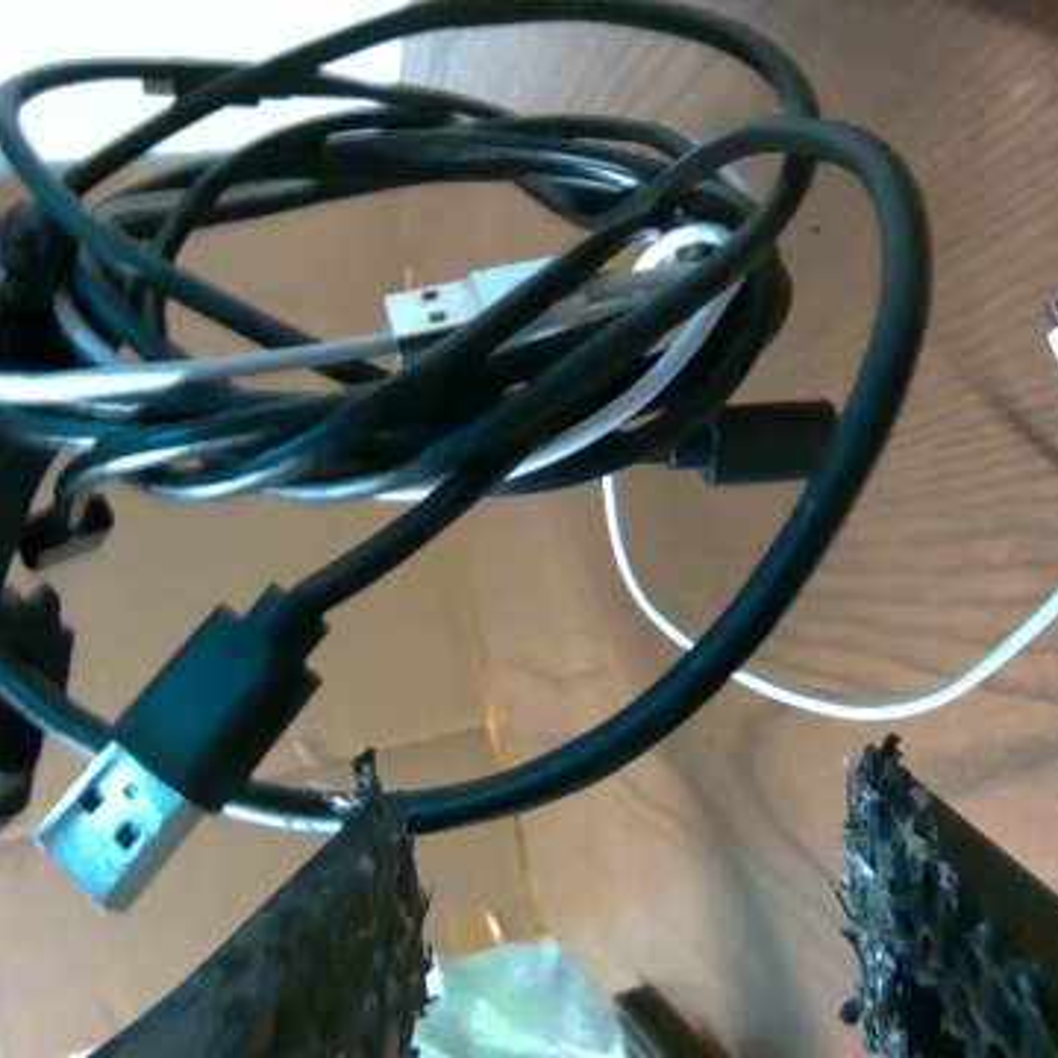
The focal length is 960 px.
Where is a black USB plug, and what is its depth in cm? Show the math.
Location: (218, 703)
Edge pixels: (70, 877), (307, 611)
Size in pixels = √((307 - 70)² + (877 - 611)²) = 356 px
Real size ≈ 3.4 cm
Distance from the camera = focal length · real size / size in pixels = 960 · 3.4 / 356 = 9.2 cm
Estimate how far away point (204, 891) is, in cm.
83.8
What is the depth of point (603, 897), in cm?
63.8
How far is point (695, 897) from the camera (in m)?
0.459
